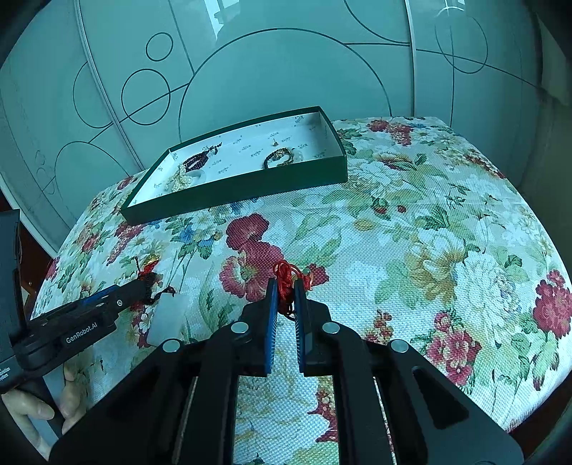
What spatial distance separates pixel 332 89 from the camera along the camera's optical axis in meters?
0.382

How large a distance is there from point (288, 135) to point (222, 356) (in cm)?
37.4

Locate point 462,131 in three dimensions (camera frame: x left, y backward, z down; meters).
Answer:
(-0.507, -0.434, -0.286)

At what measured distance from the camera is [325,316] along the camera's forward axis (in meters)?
0.089

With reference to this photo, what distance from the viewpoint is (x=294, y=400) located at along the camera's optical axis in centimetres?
10.9

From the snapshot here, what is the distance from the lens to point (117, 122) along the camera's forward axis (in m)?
0.398

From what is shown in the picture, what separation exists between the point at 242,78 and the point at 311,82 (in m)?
0.143

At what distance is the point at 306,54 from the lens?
0.329m

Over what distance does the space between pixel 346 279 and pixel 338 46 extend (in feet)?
1.407

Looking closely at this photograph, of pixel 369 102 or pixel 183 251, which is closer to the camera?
pixel 183 251

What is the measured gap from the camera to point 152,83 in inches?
13.72

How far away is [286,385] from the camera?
0.387 feet

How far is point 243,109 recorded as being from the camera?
0.418m

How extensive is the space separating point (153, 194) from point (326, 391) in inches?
15.62

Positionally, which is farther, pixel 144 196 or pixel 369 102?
pixel 369 102

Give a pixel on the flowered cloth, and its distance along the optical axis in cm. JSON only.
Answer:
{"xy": [429, 250], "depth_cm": 16.2}

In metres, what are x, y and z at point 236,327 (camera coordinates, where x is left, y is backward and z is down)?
(0.019, -0.078, 0.037)

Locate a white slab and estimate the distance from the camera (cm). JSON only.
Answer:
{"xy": [166, 318], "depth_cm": 16.5}

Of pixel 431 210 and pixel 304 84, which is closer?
pixel 431 210
